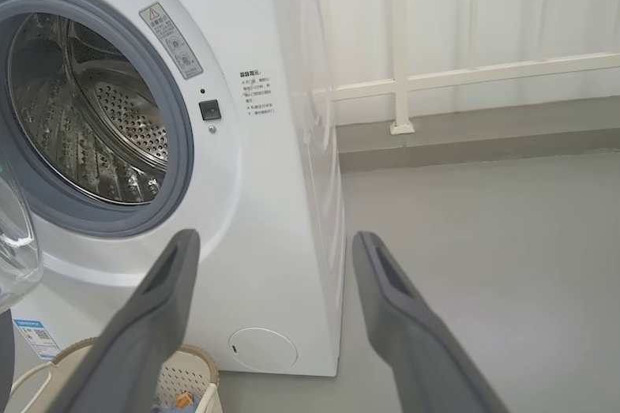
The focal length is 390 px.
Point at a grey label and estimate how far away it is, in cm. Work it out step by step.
Pixel: (154, 14)
Edge pixels: (149, 7), (196, 75)
Apparent size = sqrt((196 - 149)^2 + (75 - 7)^2) = 83 px
Actual size ≈ 7.9 cm
Distance from the camera = focal length * actual size / apparent size = 390 * 7.9 / 83 = 37.1 cm
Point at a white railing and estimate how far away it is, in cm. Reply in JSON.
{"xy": [575, 61], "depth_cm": 100.6}
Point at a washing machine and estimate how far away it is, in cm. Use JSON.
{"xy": [111, 16], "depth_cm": 39.1}
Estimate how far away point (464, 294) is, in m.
0.691
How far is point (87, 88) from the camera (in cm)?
77.3
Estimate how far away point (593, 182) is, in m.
0.914
